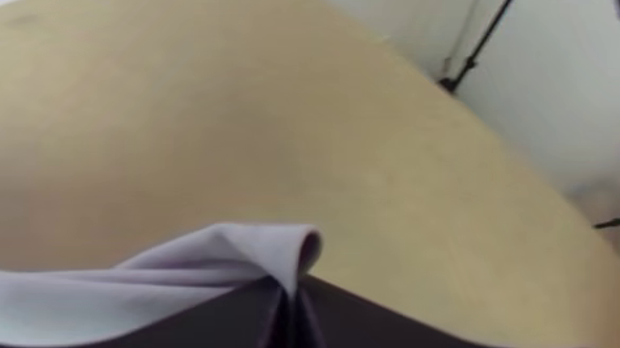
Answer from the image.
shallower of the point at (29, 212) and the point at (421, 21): point at (29, 212)
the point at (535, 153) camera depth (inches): 68.3
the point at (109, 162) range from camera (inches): 11.1
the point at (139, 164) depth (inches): 11.4
